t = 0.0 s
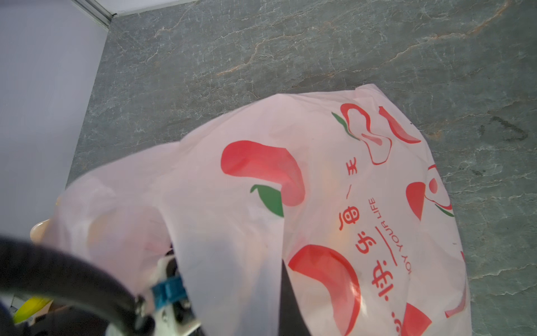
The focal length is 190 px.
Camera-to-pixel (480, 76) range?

270 millimetres

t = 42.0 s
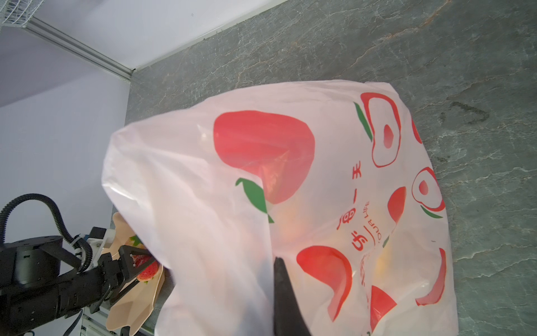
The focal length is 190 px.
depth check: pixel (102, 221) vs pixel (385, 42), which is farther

pixel (102, 221)

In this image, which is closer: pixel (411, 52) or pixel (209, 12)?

pixel (411, 52)

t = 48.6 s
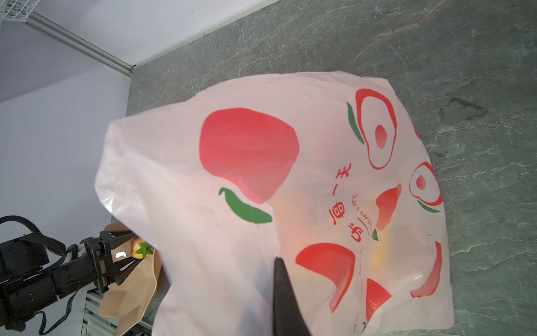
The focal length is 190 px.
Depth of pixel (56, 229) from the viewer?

548 millimetres

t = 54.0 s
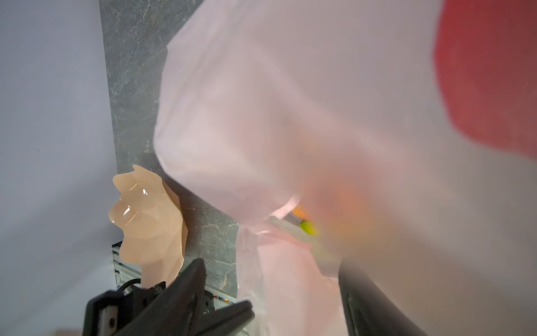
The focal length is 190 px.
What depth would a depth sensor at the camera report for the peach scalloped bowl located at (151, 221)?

467 millimetres

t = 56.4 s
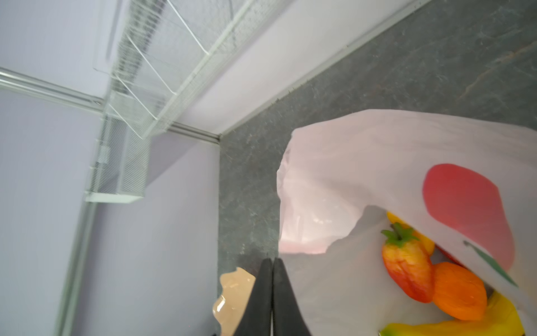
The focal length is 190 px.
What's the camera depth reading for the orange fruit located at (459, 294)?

227 millimetres

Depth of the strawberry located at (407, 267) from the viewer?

257 millimetres

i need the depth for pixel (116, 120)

551 millimetres

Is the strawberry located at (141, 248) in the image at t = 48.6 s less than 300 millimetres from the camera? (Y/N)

N

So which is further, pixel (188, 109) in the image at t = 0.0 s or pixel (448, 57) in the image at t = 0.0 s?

pixel (188, 109) in the image at t = 0.0 s

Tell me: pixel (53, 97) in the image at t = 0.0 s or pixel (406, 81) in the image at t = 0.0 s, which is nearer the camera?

pixel (406, 81) in the image at t = 0.0 s

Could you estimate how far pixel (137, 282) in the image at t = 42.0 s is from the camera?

451 millimetres

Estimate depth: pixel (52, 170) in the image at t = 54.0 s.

482 millimetres

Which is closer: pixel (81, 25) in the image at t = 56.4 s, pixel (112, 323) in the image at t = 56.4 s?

pixel (81, 25) in the image at t = 56.4 s

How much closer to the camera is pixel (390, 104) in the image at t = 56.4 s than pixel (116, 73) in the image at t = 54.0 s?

132 millimetres

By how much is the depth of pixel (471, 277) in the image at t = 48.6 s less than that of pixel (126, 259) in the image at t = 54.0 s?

212 millimetres

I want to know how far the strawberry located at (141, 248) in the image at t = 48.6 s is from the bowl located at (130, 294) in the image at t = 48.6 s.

132 millimetres

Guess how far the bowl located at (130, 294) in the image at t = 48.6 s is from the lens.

473 millimetres

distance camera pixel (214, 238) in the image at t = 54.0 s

394 millimetres

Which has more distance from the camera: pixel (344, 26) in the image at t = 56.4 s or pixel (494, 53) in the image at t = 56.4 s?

pixel (344, 26) in the image at t = 56.4 s

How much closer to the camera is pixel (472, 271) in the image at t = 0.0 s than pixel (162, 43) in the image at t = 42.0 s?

348 millimetres

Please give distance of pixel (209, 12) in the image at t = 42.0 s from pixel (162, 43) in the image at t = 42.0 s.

207 millimetres

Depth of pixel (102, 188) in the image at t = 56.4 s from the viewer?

480 millimetres

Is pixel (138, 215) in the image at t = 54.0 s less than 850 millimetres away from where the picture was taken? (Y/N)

Y

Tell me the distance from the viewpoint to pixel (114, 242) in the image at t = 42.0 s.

428 millimetres

